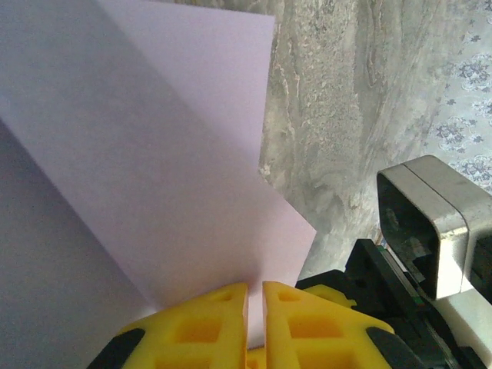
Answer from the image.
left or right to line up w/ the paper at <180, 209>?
Left, no doubt.

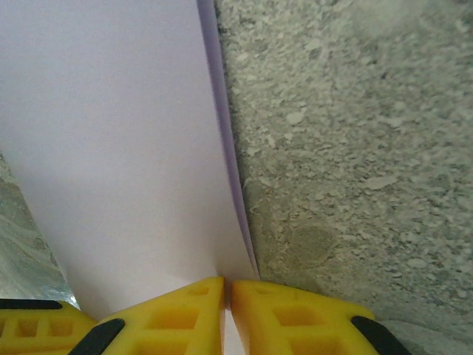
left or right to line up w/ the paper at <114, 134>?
Left, no doubt.

